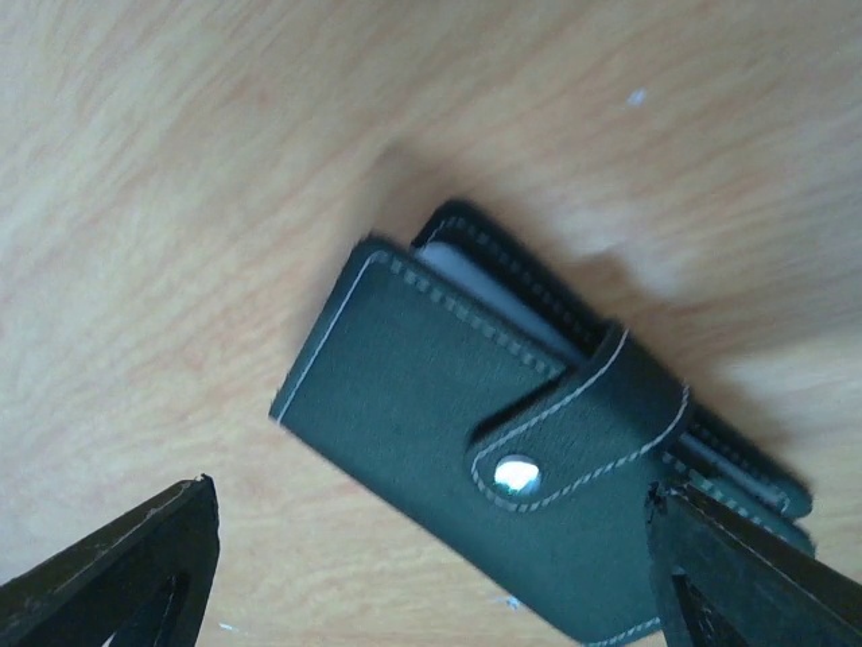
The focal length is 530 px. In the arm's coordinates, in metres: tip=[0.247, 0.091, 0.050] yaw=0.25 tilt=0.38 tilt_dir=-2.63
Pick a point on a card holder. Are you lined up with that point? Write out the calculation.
Card holder: pixel (418, 387)
Spot straight below the gripper: (464, 435)
Error right in the image ~ -0.011 m
Error up in the image ~ 0.009 m
Image right, in the arm's axes = (cos(yaw), sin(yaw)) = (cos(0.25), sin(0.25)) = (0.969, 0.247)
Image up, in the arm's axes = (-sin(yaw), cos(yaw)) = (-0.247, 0.969)
Move = error right * image right + error up * image up = -0.011 * (0.969, 0.247) + 0.009 * (-0.247, 0.969) = (-0.013, 0.006) m
Target = tip + move = (0.247, 0.091) + (-0.013, 0.006) = (0.234, 0.097) m
Distance to move = sqrt((-0.013)**2 + 0.006**2) = 0.014 m
Lined up (within 0.02 m)? 0.014 < 0.02, so yes
